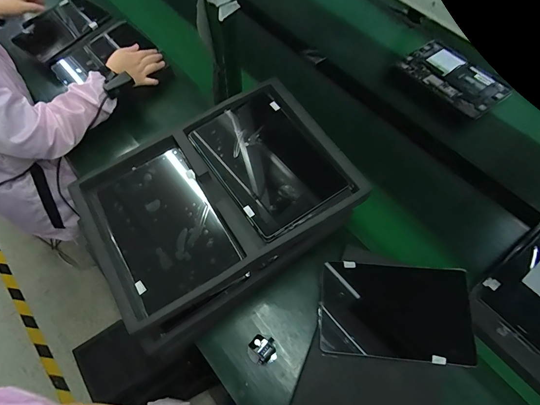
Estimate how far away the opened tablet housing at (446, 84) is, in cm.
86.8
